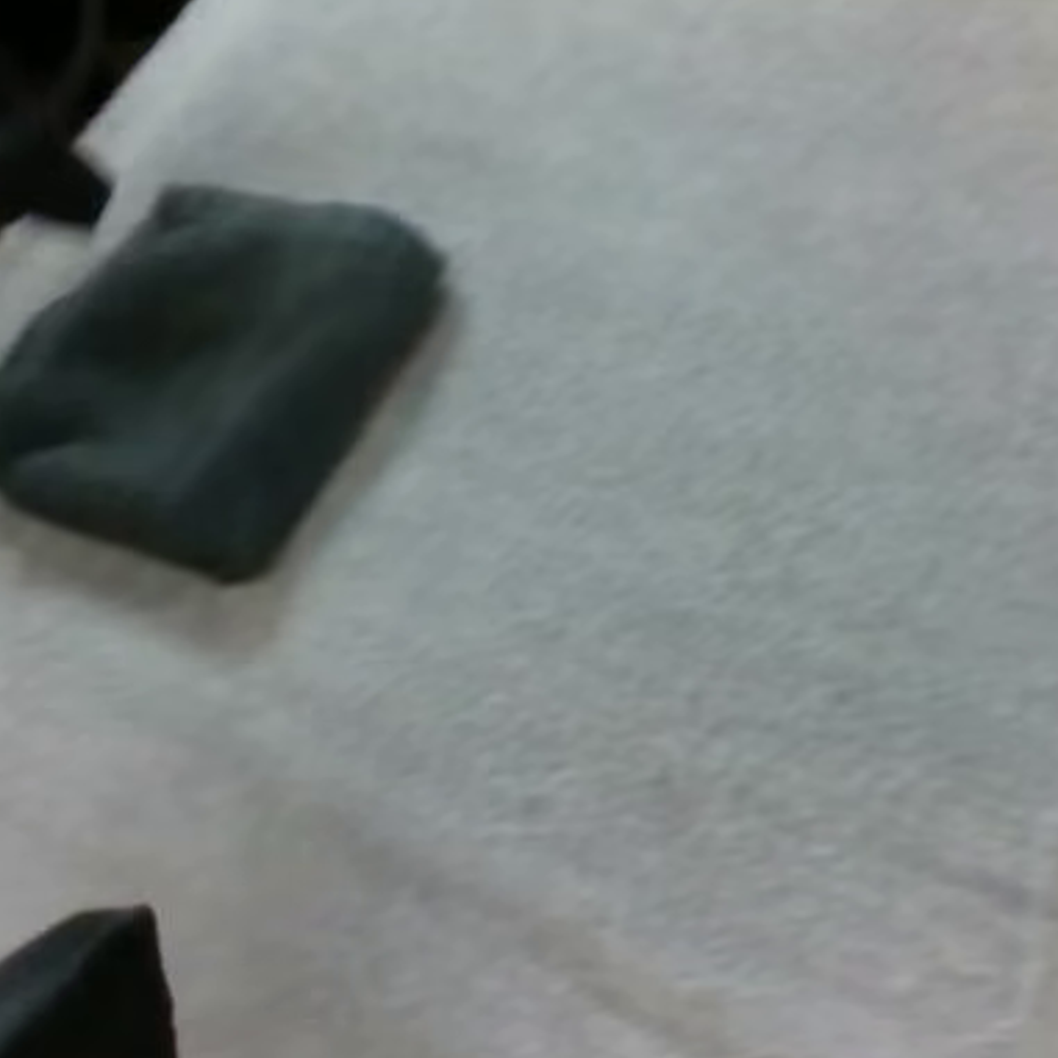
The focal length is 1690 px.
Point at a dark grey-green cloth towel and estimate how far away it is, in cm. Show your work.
Pixel: (176, 409)
Endpoints: (89, 533), (304, 206)
Apparent size = √((304 - 89)² + (533 - 206)²) = 391 px
Physical size ≈ 14.0 cm
Depth = focal length × physical size / apparent size = 1690 × 14.0 / 391 = 60.5 cm
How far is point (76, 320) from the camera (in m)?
0.608
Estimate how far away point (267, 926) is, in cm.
49.8
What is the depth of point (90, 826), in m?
0.545
